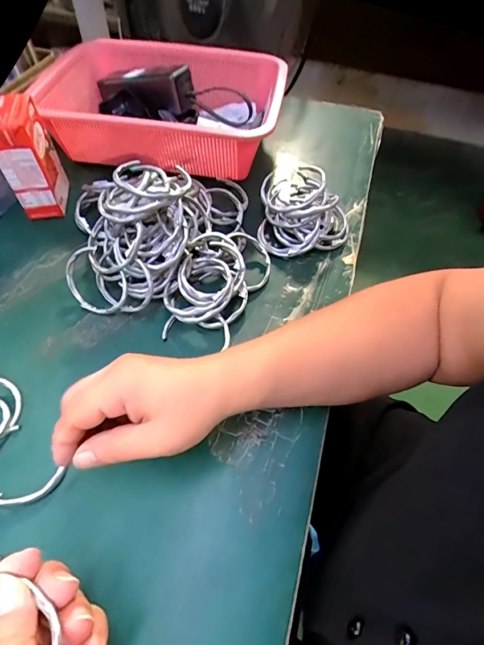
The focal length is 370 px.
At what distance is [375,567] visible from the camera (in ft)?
0.732

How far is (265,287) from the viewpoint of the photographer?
379 mm

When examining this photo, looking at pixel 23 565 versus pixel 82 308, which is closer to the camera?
pixel 23 565

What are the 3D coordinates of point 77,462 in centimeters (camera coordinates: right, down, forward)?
(-10.3, 8.7, 23.1)

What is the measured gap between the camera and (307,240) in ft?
1.293

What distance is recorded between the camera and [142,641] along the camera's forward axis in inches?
8.43

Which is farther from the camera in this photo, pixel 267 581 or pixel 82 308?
pixel 82 308

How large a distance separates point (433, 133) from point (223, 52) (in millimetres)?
1519

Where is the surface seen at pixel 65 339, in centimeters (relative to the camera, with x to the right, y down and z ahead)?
(-16.2, 1.6, 33.9)

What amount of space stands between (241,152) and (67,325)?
266mm

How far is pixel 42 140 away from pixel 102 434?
339mm

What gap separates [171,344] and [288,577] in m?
0.199

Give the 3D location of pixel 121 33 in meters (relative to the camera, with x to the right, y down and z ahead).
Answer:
(-0.453, -1.083, 1.384)

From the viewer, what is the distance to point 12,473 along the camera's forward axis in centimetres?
27.4

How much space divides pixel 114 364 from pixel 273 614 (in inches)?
7.23

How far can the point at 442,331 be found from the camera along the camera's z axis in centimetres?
28.9

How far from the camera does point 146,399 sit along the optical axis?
0.223 meters

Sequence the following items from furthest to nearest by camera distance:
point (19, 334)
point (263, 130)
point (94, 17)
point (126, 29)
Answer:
1. point (126, 29)
2. point (94, 17)
3. point (263, 130)
4. point (19, 334)

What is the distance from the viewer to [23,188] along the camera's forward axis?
1.305 feet

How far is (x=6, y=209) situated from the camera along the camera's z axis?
1.469ft

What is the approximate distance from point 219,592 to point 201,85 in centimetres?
62.8

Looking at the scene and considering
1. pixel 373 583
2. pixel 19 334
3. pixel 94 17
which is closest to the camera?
pixel 373 583

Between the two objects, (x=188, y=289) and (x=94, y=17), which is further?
(x=94, y=17)
